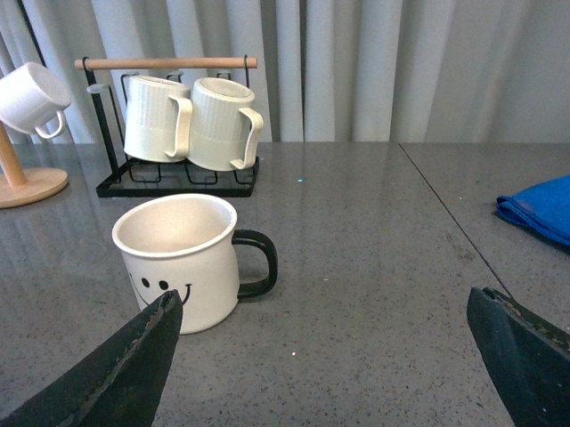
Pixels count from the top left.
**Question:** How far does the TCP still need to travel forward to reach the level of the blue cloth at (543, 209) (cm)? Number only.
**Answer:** 27.5

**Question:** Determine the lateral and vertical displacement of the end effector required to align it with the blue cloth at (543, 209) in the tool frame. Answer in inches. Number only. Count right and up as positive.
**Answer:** [11.2, -4.8]

